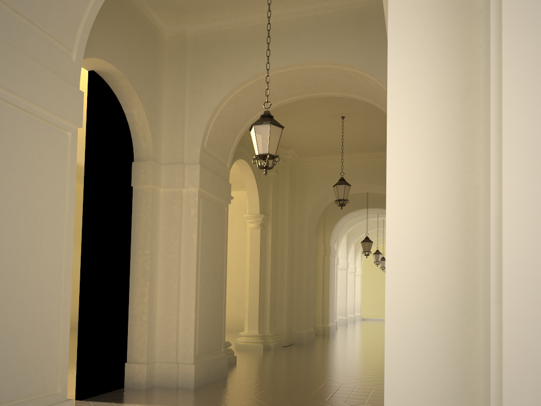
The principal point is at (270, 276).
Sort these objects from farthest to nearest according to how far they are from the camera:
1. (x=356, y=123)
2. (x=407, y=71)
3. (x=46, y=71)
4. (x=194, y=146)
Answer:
(x=356, y=123) > (x=194, y=146) > (x=46, y=71) > (x=407, y=71)

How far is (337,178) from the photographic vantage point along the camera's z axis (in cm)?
1621

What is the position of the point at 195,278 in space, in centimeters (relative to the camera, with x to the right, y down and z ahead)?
(-134, 4, 828)

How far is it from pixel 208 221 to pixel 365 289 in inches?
1367

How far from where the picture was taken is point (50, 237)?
5.01 metres

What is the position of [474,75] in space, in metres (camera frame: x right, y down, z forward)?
(1.23, -1.21, 2.79)

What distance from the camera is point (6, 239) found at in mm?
4469

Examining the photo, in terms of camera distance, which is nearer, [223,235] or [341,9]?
[341,9]

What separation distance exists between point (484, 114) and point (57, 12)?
15.1ft

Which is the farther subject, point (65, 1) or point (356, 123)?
point (356, 123)

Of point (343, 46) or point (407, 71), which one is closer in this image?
point (407, 71)

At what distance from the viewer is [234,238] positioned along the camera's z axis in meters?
22.2

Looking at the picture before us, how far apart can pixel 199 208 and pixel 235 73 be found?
2.47 meters

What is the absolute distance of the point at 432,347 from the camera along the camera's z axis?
2783mm

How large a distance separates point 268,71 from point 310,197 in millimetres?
10174

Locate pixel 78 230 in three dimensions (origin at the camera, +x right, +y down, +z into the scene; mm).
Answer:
(-8867, -2133, 21420)

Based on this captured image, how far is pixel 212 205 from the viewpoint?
8934 mm

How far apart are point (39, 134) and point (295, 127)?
31.4 feet

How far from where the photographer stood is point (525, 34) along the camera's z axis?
2.35 metres

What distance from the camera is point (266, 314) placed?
14.9 metres

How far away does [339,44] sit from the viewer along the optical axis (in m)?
7.68

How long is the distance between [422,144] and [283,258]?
12782 mm

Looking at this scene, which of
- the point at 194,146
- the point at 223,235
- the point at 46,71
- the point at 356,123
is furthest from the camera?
the point at 356,123
